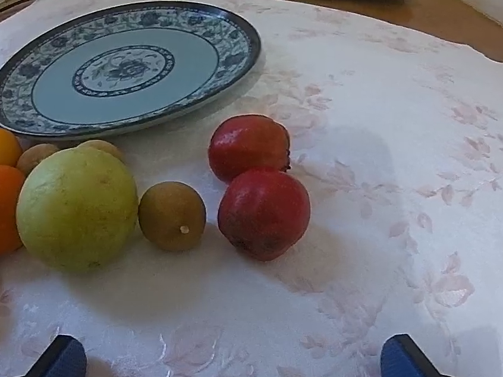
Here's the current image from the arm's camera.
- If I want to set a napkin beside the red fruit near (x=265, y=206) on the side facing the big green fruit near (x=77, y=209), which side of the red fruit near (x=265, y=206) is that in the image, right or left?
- Left.
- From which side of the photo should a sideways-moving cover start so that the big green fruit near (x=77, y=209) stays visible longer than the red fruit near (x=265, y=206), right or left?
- Right.
